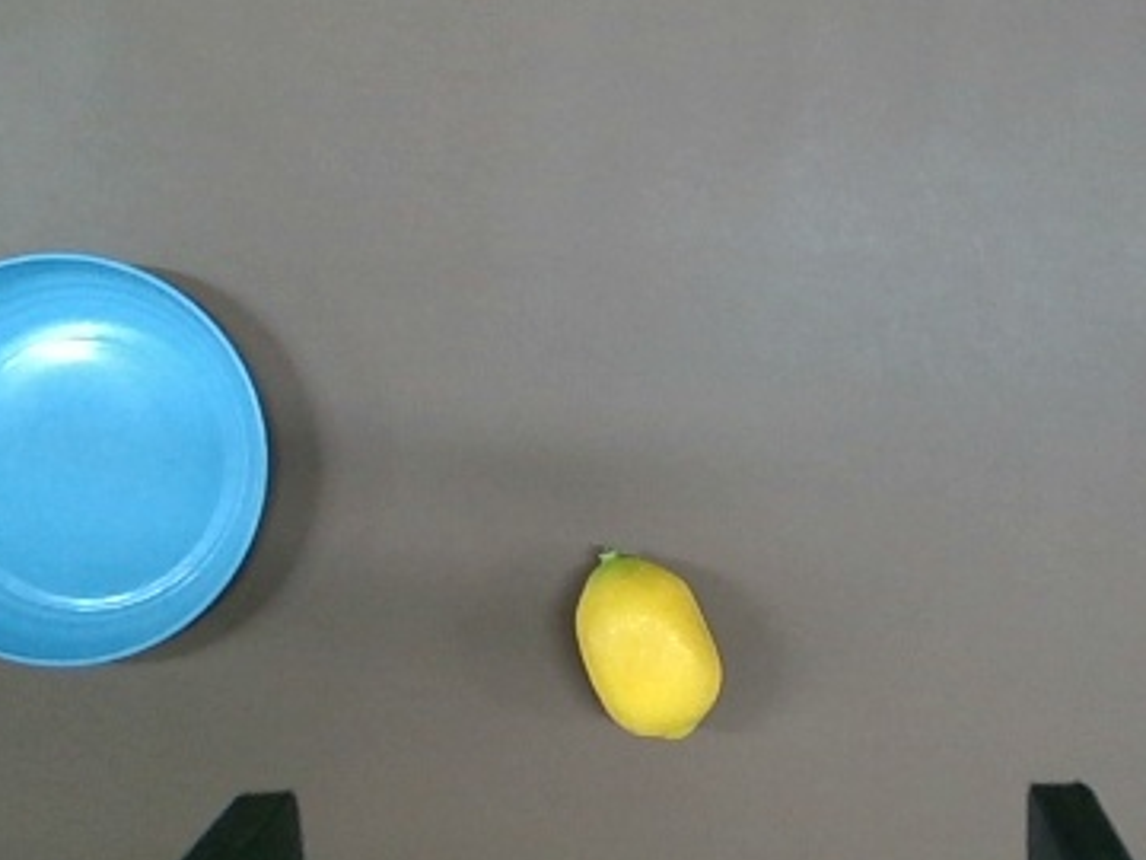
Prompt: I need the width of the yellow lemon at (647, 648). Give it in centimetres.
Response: 6.1 cm

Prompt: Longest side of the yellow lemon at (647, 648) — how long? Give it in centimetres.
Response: It measures roughly 9.8 cm.

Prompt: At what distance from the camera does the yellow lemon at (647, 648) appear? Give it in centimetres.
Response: I'd estimate 55.5 cm.

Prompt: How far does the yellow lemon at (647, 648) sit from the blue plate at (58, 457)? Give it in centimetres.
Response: 30.7 cm or so.

